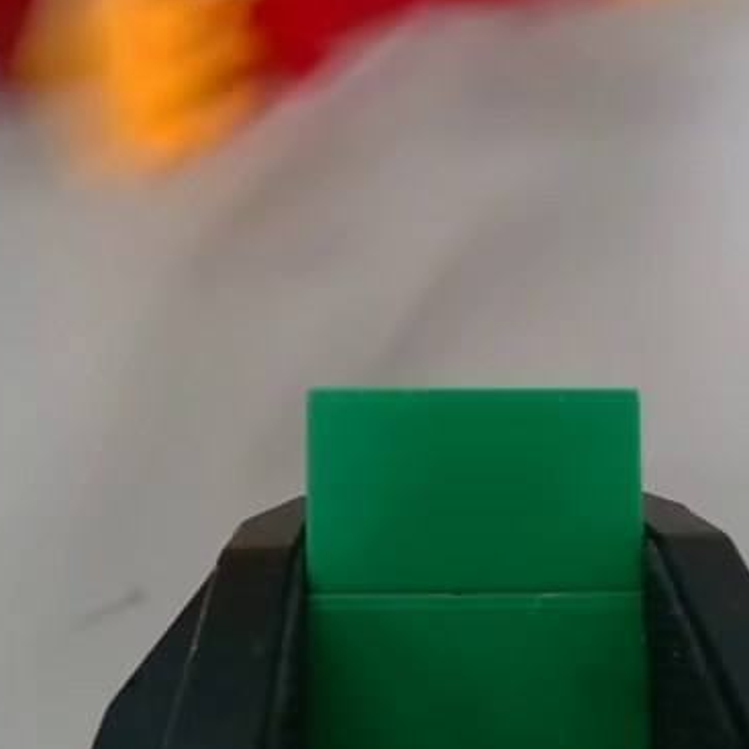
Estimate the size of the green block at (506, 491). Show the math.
True size: about 3.2 cm
Edges: (309, 491), (639, 491)
Size in pixels = 639 - 309 = 330 px
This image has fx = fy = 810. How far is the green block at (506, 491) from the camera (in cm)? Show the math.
Depth = focal length * true size / size in pixels = 810 * 3.2 / 330 = 7.9 cm
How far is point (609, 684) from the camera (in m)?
0.075
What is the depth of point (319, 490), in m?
0.077
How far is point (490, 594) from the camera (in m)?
0.076
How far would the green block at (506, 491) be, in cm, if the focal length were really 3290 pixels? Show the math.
Depth = focal length * true size / size in pixels = 3290 * 3.2 / 330 = 31.9 cm
